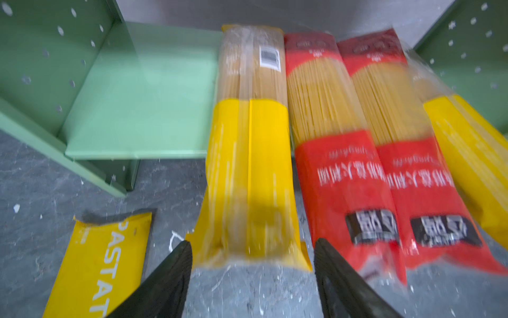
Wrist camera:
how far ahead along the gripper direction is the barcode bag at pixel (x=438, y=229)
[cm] around 3.2 centimetres
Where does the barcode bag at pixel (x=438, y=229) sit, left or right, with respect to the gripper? right
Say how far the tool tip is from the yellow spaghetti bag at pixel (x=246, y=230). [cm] around 1.9 centimetres
